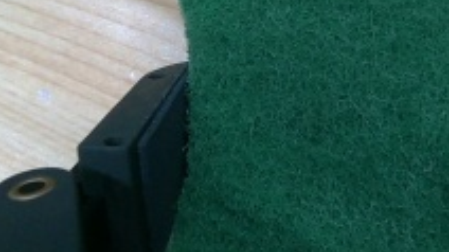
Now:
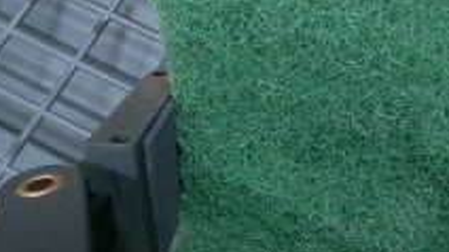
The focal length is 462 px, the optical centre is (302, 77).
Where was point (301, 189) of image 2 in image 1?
moved
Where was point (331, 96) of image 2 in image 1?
moved
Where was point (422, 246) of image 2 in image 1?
moved
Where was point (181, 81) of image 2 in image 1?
moved
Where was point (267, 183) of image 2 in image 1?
moved
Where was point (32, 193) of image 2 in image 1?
on the gripper
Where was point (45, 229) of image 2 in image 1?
on the gripper
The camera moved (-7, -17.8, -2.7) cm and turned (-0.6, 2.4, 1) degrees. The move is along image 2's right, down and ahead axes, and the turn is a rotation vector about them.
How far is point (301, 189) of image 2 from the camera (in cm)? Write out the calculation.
In image 1: it moved, so can't triangulate
Estimated depth: about 7.1 cm
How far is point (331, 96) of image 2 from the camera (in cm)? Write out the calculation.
In image 1: it moved, so can't triangulate
Estimated depth: about 6.7 cm
